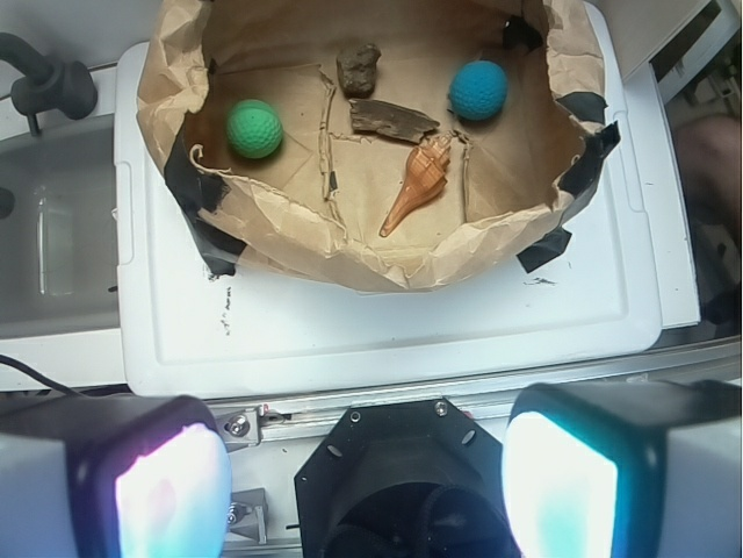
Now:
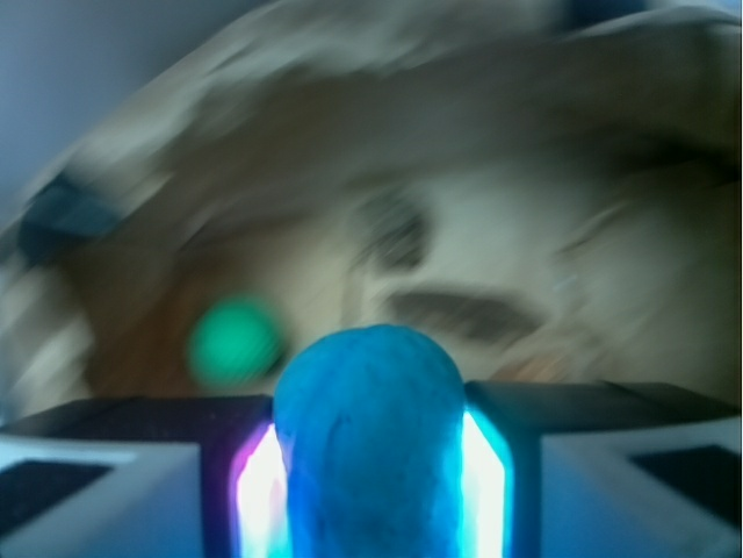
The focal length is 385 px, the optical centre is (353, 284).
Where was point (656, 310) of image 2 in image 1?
[501, 123]
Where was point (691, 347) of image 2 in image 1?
[519, 141]
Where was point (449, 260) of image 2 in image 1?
[395, 93]
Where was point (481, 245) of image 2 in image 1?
[413, 86]
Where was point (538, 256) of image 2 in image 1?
[442, 93]
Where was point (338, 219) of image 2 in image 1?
[330, 67]
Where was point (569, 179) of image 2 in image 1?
[459, 56]
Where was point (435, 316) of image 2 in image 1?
[387, 121]
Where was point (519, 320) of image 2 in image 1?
[432, 125]
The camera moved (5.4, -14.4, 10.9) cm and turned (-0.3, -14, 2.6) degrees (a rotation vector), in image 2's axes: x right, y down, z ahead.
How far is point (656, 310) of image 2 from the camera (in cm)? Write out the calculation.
In image 1: (501, 123)
Lens distortion: too large to triangulate
Depth ≈ 14.6 cm
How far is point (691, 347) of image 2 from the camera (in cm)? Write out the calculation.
In image 1: (519, 141)
Lens distortion: too large to triangulate
Depth ≈ 14.1 cm
